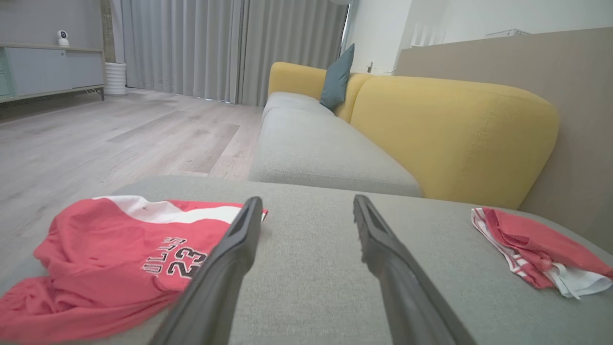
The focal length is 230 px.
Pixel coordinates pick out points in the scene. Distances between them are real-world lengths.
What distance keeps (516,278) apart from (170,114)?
2.732 meters

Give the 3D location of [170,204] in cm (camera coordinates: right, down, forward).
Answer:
(-19.7, 3.1, 33.5)

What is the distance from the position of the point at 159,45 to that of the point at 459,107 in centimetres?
390.4

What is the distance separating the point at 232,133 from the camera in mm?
2077

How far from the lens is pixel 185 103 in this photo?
291.8cm

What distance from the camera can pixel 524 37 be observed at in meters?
0.819

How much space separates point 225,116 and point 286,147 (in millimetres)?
2116

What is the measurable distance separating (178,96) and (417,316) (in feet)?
13.073

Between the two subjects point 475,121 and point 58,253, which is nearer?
point 58,253

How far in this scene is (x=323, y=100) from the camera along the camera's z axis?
2.048 metres

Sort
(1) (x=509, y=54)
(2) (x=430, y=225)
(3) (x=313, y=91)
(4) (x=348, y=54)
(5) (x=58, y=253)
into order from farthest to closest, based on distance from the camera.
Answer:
1. (3) (x=313, y=91)
2. (4) (x=348, y=54)
3. (1) (x=509, y=54)
4. (2) (x=430, y=225)
5. (5) (x=58, y=253)

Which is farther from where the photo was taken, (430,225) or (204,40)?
(204,40)

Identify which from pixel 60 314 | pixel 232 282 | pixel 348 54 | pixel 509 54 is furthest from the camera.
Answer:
pixel 348 54

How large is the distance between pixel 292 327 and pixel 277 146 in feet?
2.096

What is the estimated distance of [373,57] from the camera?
2201 mm

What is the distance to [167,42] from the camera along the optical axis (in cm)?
316.1

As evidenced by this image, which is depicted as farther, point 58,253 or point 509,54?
point 509,54

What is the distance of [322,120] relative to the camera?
1.353 m

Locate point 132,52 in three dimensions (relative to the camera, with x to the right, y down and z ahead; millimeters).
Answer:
(-2443, -1827, 3155)

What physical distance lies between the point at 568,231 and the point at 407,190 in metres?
0.398

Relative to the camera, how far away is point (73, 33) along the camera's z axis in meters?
2.198

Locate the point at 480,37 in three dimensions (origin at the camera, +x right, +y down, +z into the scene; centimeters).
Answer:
(101.3, -85.3, 132.0)

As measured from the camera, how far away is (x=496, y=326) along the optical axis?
255mm
